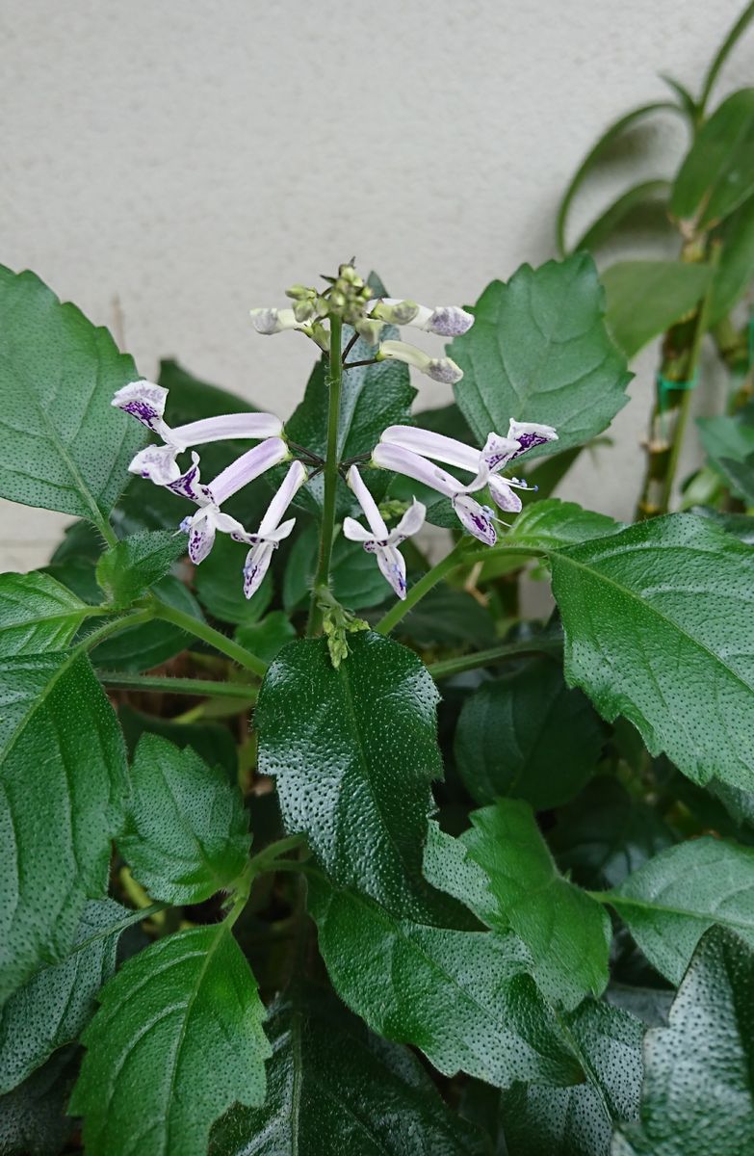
Q1. Does the flower cluster measure wider than 6.2 in across? Yes or no?
A1. no

Q2. Does the dark green leaf near <354, 761> fit in 3 in of space side to side? Yes or no?
A2. yes

Q3. If you measured the curved flower tube near <381, 533> with a tape, what would you get along its longest side, in inches? Round it.
A3. 1 in

Q4. 1 in of clearance, enough for the broad leaf blade near <542, 354>? Yes or no?
A4. no

